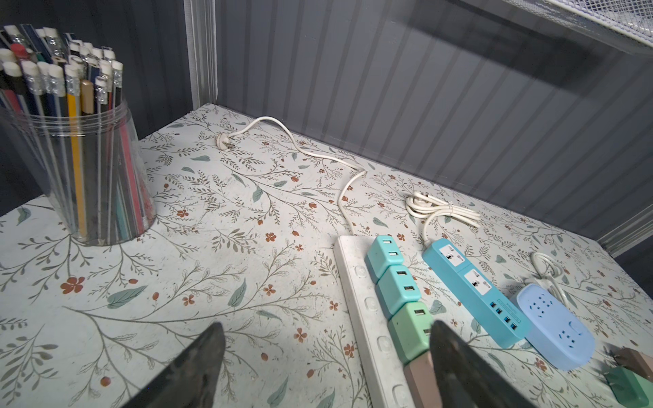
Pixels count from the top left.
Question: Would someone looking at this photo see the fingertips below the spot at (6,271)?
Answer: Yes.

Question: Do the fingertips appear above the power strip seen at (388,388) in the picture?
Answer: Yes.

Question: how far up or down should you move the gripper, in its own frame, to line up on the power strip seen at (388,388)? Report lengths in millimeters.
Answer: Down: 158 millimeters.

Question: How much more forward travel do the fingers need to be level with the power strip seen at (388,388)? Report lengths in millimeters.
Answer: Roughly 60 millimeters.

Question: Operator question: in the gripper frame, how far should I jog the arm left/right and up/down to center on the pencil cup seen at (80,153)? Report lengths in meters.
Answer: Left: 0.218 meters, up: 0.034 meters.

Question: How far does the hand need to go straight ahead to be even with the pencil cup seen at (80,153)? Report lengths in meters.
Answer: Roughly 0.143 meters.

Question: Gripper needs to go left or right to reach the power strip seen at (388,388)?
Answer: Right.

